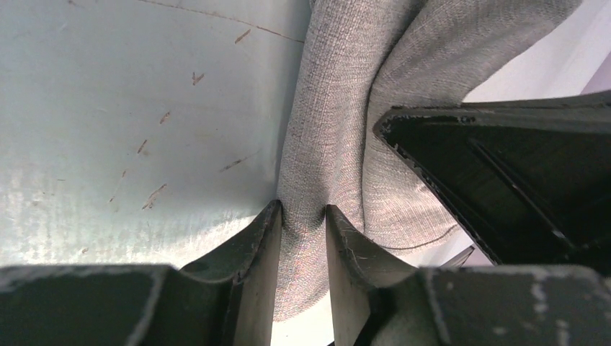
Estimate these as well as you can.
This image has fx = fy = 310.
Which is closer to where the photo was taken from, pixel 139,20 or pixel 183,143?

Pixel 139,20

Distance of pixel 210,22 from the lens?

88 mm

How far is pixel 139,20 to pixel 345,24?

65 mm

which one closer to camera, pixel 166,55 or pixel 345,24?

Pixel 166,55

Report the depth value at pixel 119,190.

97 mm

